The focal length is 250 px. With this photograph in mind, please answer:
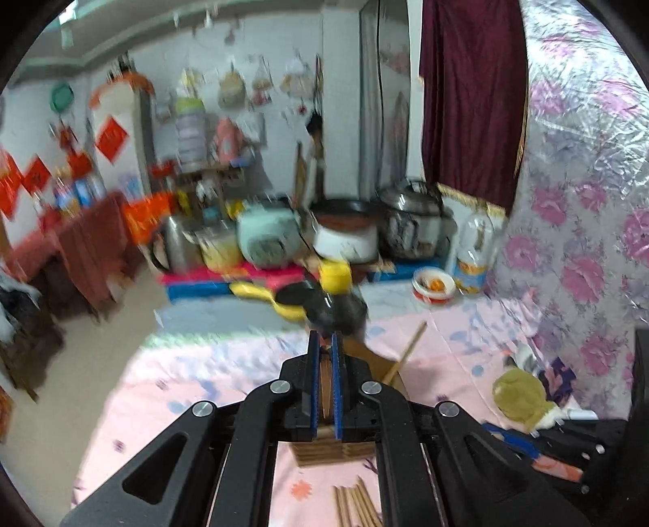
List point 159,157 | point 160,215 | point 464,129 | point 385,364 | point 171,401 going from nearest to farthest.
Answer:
point 385,364
point 171,401
point 464,129
point 160,215
point 159,157

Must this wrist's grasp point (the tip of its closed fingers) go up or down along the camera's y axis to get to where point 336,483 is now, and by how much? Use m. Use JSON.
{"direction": "down", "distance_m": 0.253}

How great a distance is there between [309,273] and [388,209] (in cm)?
34.8

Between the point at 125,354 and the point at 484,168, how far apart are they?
183.3cm

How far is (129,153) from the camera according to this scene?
4.659 feet

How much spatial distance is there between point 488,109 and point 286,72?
183.0 cm

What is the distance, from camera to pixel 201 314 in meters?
0.65

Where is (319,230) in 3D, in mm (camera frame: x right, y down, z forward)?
(-21, -152, 831)

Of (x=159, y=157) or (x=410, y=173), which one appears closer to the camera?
(x=410, y=173)

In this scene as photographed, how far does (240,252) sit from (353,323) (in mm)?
682

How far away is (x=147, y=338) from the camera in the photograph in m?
1.14

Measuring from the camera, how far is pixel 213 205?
1714mm

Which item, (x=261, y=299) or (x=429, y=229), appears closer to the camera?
(x=261, y=299)

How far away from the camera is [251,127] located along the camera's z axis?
1757 millimetres

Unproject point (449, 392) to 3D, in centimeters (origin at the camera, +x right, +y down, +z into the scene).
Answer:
(22.5, 21.3, 38.0)

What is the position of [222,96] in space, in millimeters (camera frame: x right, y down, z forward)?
(-876, -1530, 1585)

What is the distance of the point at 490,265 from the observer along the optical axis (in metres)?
0.62

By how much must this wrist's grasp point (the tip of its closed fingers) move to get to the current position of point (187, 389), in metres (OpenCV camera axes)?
(-0.270, 0.187, 0.266)

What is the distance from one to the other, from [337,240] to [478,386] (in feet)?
1.92

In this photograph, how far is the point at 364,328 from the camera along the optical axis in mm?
283

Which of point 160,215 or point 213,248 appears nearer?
point 213,248

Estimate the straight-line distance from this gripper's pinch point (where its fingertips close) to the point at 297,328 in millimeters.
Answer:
456

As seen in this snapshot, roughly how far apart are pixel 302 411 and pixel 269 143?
2287mm

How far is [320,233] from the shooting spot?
2.709 feet

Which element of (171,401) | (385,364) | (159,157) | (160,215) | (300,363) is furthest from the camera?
(159,157)

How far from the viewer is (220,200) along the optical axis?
170.1 cm

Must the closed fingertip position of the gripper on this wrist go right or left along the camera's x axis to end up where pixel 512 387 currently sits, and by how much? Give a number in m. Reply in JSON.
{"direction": "right", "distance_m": 0.319}
